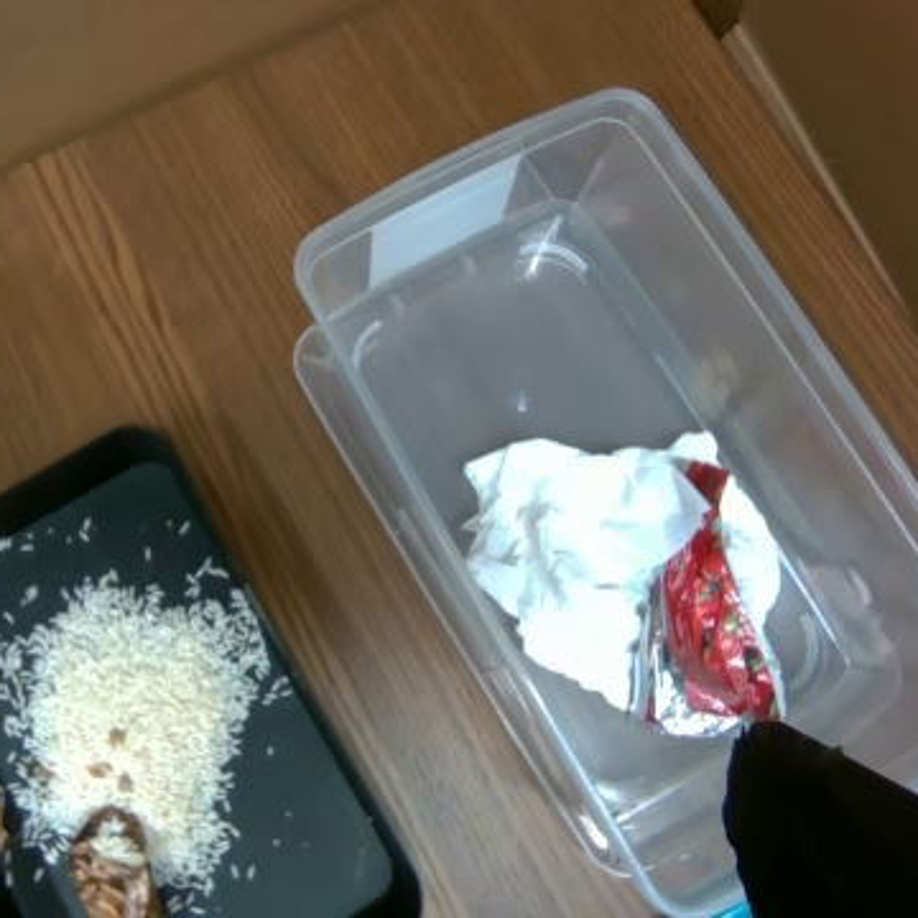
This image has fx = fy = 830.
left or right from the fingertips to the tub @ (541,358)	Right
remaining end effector advance to the black tray @ (294,763)	23.3 cm
Vertical end effector aim correction toward the black tray @ (294,763) (wrist cam)	Down
the tub @ (541,358) forward separation from fingertips along the gripper's axis	37.0 cm
L/R offset from the gripper to the black tray @ (294,763)	Left 2.2 cm
